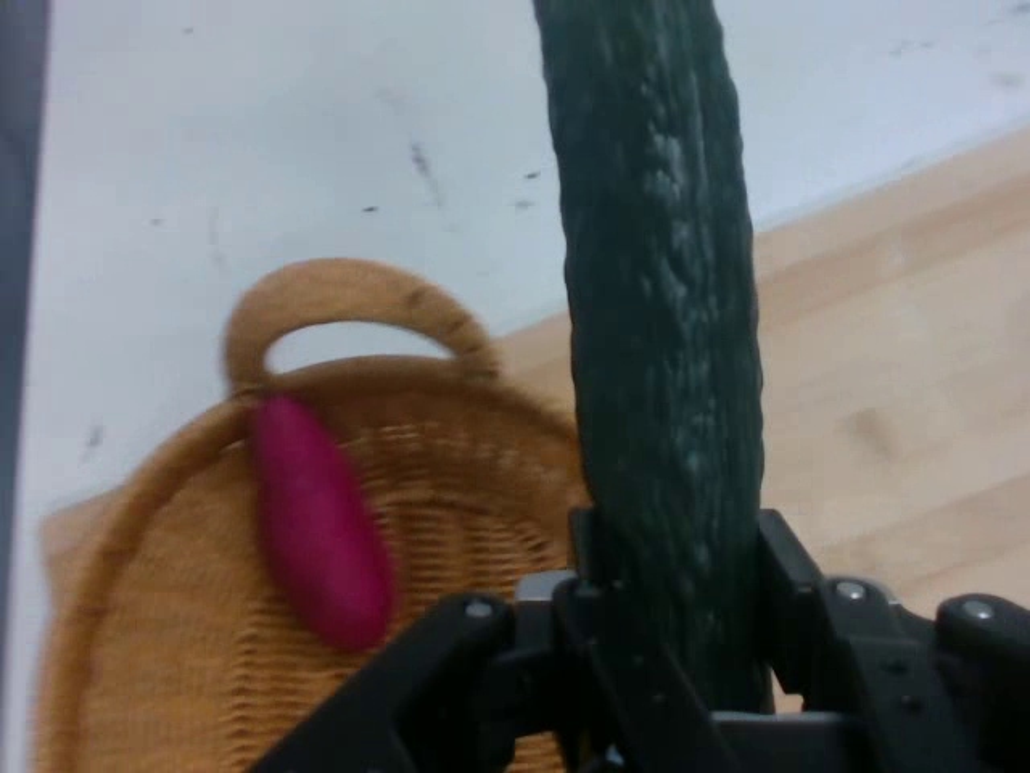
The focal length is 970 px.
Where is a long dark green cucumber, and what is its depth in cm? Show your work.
Pixel: (652, 322)
Edge pixels: (572, 362), (756, 343)
Apparent size = sqrt((756 - 572)^2 + (362 - 343)^2) = 185 px
Actual size ≈ 3.0 cm
Distance from the camera = focal length * actual size / apparent size = 970 * 3.0 / 185 = 15.7 cm
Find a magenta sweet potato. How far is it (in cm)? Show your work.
Pixel: (317, 522)
Edge pixels: (262, 548), (365, 502)
Apparent size = sqrt((365 - 262)^2 + (548 - 502)^2) = 113 px
Actual size ≈ 4.1 cm
Distance from the camera = focal length * actual size / apparent size = 970 * 4.1 / 113 = 35.2 cm
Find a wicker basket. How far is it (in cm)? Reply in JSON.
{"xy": [147, 564], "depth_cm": 38.2}
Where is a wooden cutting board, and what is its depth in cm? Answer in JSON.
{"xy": [902, 371], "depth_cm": 41.4}
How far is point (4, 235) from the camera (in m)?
0.500
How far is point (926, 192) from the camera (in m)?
0.432
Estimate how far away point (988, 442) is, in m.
0.402
